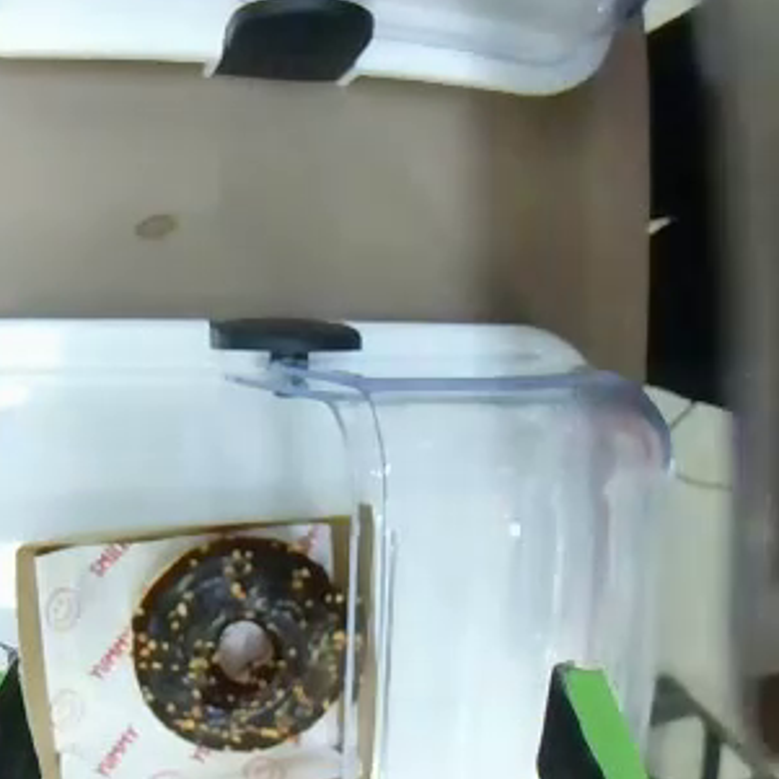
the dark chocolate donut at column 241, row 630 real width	88 millimetres.
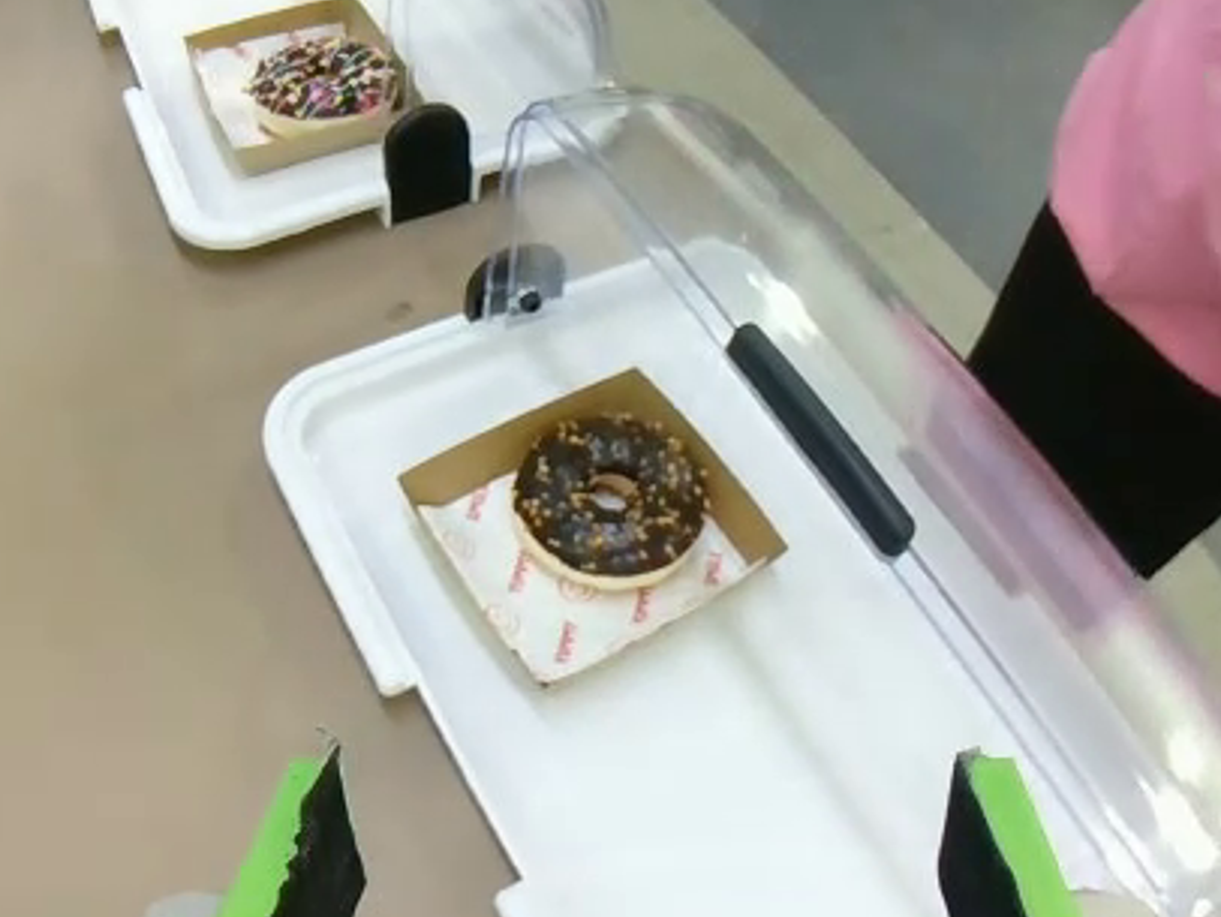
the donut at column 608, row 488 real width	92 millimetres.
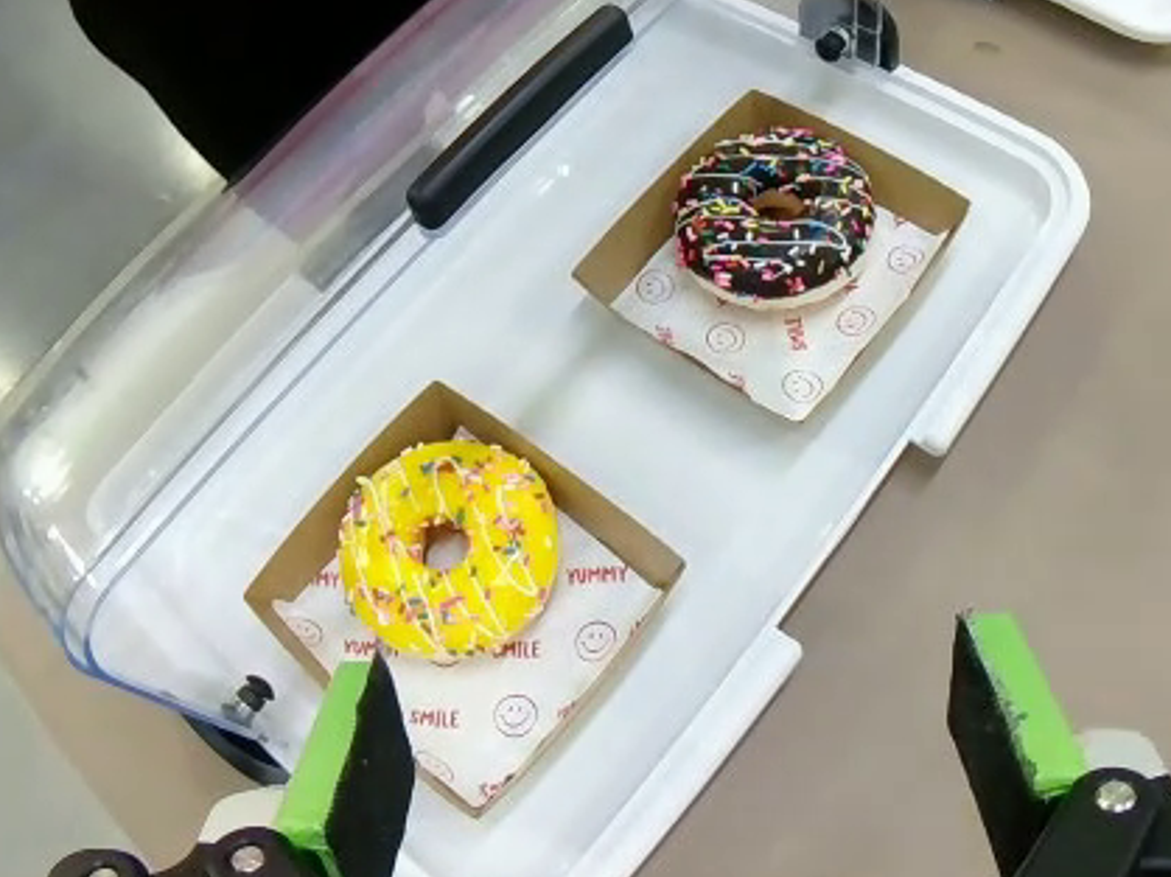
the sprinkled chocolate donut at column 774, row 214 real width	91 millimetres.
